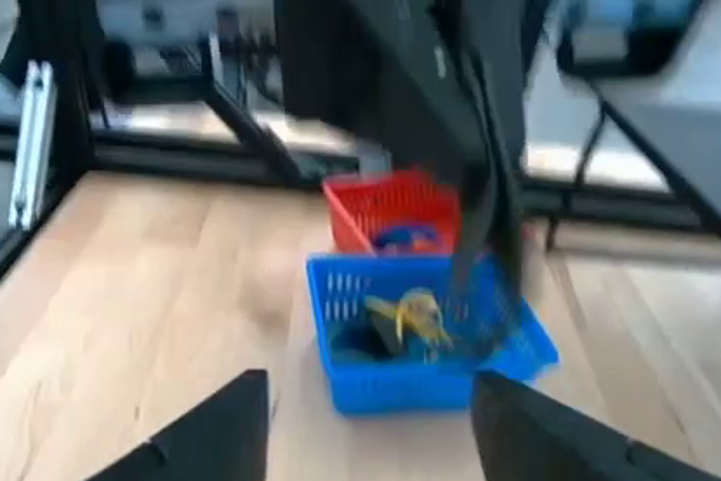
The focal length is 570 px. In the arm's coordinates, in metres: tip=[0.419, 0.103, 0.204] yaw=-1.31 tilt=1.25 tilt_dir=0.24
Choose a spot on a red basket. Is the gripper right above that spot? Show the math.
Red basket: at (402, 198)
Going straight down, the gripper lands: below the image
Error right in the image ≈ 0.072 m
Error up in the image ≈ 0.406 m
Image right, in the arm's axes = (cos(yaw), sin(yaw)) = (cos(-1.31), sin(-1.31)) = (0.258, -0.966)
Image up, in the arm's axes = (-sin(yaw), cos(yaw)) = (0.966, 0.258)
Move = error right · image right + error up · image up = 0.072 · (0.258, -0.966) + 0.406 · (0.966, 0.258) = (0.411, 0.035) m
New position = tip + move = (0.419, 0.103) + (0.411, 0.035) = (0.830, 0.138) m
Length of the move = √(0.411² + 0.035²) = 0.412 m
Lined up (within 0.02 m)? 0.412 ≥ 0.02, so no
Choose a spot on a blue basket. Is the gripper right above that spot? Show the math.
Blue basket: at (374, 388)
Going straight down, the gripper lands: below the image
Error right in the image ≈ 0.031 m
Error up in the image ≈ 0.167 m
Image right, in the arm's axes = (cos(yaw), sin(yaw)) = (cos(-1.31), sin(-1.31)) = (0.258, -0.966)
Image up, in the arm's axes = (-sin(yaw), cos(yaw)) = (0.966, 0.258)
Move = error right · image right + error up · image up = 0.031 · (0.258, -0.966) + 0.167 · (0.966, 0.258) = (0.169, 0.013) m
New position = tip + move = (0.419, 0.103) + (0.169, 0.013) = (0.588, 0.116) m
Length of the move = √(0.169² + 0.013²) = 0.169 m
Lined up (within 0.02 m)? 0.169 ≥ 0.02, so no
